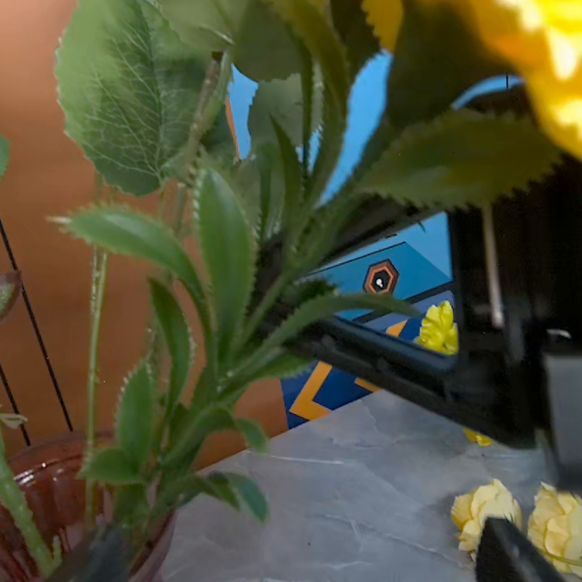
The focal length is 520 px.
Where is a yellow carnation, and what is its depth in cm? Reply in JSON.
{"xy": [498, 499], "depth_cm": 38.0}
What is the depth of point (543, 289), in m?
0.094
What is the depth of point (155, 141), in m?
0.182
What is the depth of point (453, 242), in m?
0.111
